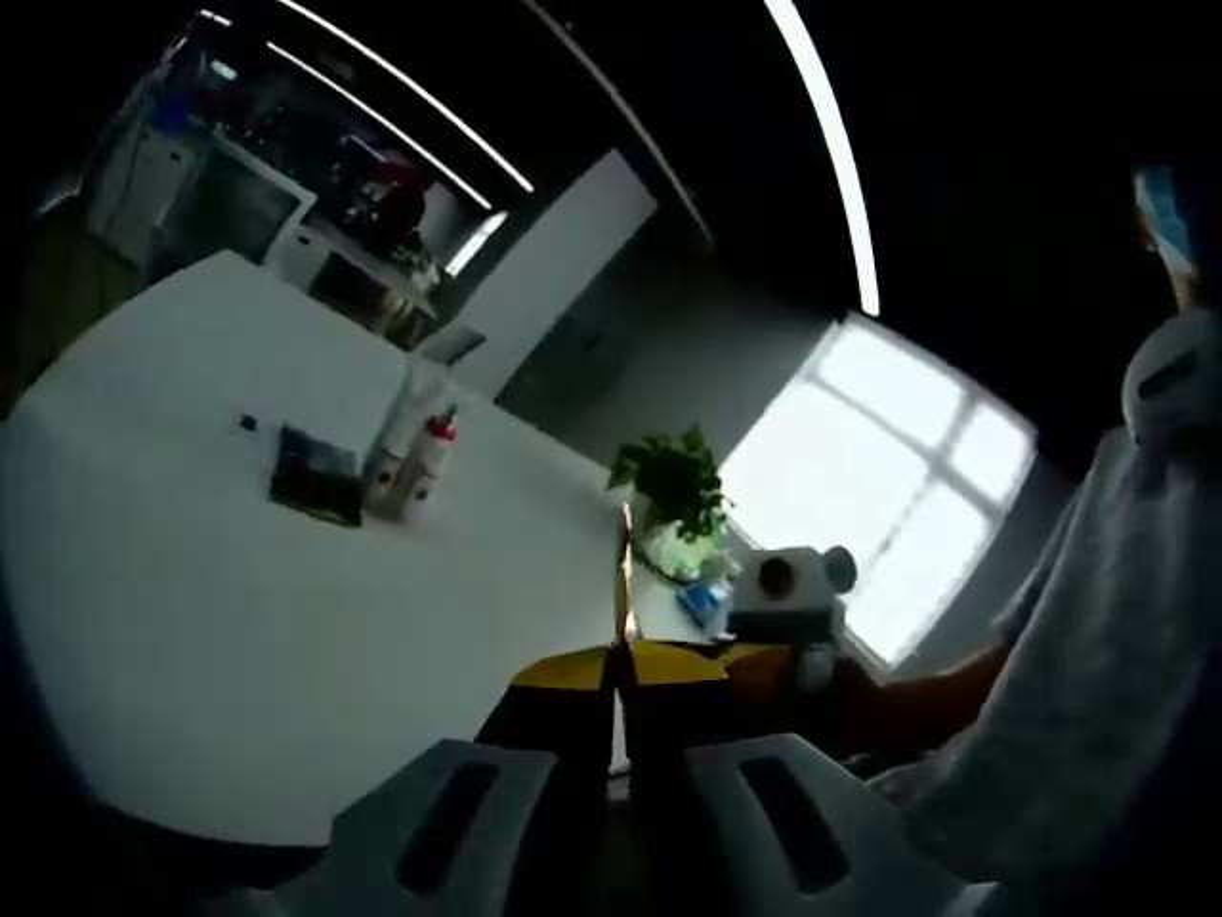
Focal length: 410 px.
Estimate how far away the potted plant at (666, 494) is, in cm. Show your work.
True size ≈ 33.8 cm
Opposite edges: (650, 434), (679, 537)
Size in pixels = √((679 - 650)² + (537 - 434)²) = 107 px
Depth = focal length · true size / size in pixels = 410 · 33.8 / 107 = 129.5 cm
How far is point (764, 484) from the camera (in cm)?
257.2
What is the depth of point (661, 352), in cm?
325.5
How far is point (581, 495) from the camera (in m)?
1.20
